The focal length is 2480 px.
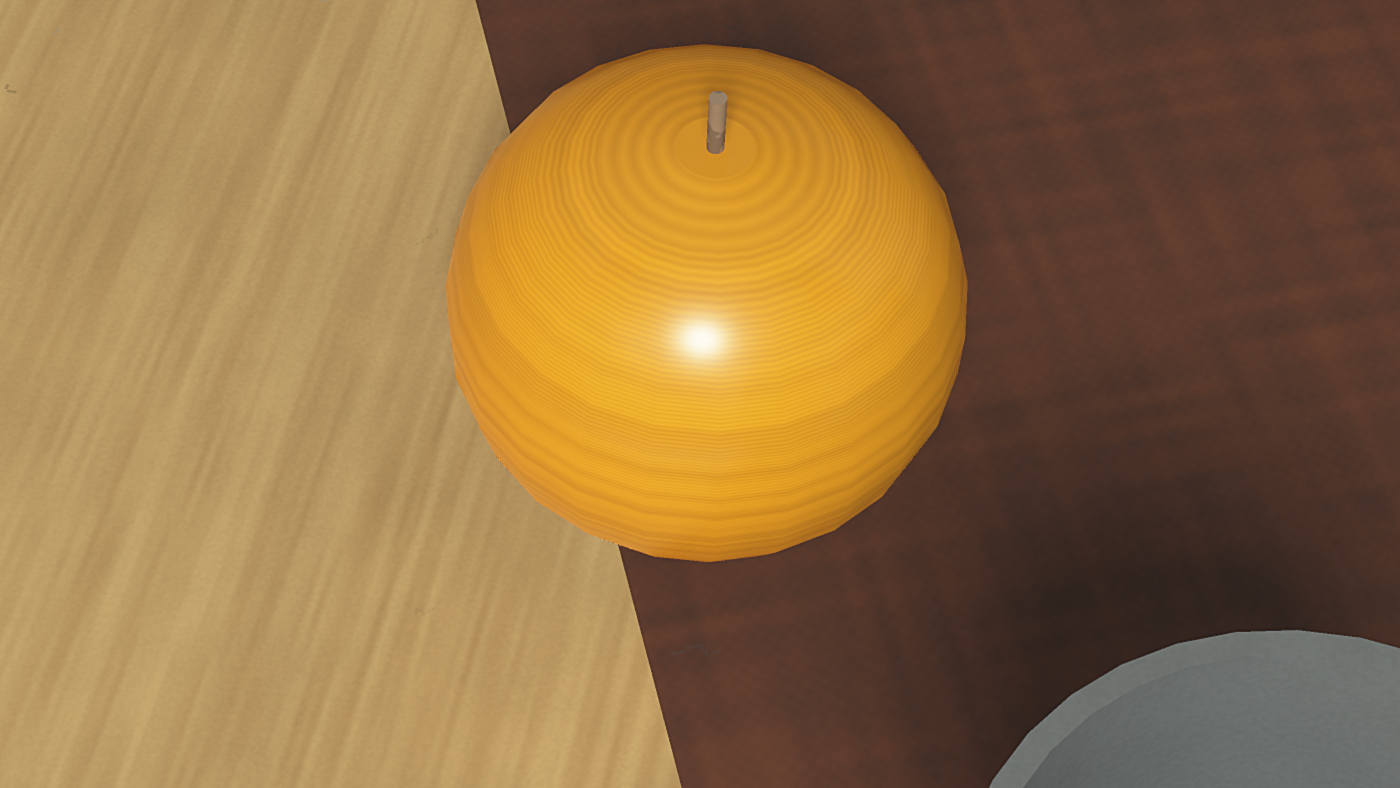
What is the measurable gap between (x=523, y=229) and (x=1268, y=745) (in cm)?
12.6

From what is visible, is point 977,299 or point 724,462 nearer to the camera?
point 724,462

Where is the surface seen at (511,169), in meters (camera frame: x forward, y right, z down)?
(0.354, -0.027, -0.032)

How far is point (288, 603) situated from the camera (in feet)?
1.254

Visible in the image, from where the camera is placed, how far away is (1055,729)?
263mm

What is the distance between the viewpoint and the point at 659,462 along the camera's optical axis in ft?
1.121

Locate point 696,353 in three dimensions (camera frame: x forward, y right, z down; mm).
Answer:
(335, 0, -5)

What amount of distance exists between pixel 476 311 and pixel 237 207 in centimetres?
9.1

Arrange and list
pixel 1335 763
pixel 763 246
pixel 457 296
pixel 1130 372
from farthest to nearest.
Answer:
pixel 1130 372, pixel 457 296, pixel 763 246, pixel 1335 763

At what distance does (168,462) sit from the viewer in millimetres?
396

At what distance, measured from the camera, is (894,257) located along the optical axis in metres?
0.345

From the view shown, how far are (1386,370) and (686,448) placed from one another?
0.138 metres

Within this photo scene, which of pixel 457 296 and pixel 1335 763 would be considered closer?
pixel 1335 763

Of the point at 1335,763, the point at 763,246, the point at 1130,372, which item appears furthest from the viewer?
the point at 1130,372

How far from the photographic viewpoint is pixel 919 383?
13.83 inches

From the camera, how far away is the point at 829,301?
33.8cm

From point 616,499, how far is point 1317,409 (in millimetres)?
128

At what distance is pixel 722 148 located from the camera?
1.121 ft

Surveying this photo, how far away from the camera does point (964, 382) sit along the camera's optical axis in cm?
40.9

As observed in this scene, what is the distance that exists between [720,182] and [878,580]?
0.079m

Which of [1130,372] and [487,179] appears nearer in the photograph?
[487,179]

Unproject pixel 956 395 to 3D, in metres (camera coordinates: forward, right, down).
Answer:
(0.408, 0.042, 0.000)

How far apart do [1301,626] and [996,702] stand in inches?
1.98
